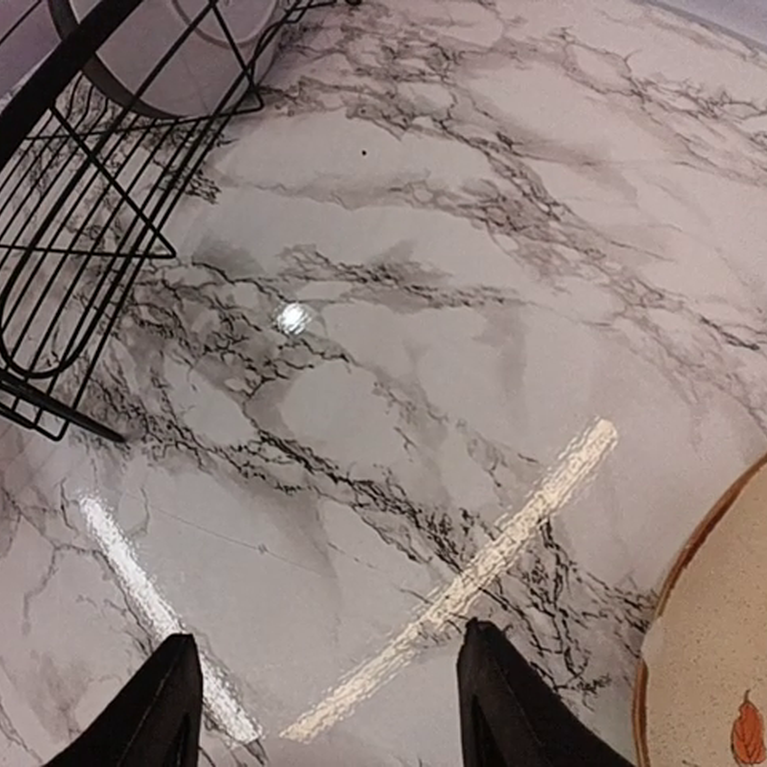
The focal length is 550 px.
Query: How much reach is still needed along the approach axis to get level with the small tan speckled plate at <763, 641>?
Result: Around 18 millimetres to go.
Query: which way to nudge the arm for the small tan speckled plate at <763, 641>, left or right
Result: Hmm, right.
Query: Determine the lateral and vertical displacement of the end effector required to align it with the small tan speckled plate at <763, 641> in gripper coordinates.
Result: The gripper should go 155 millimetres to the right and 55 millimetres down.
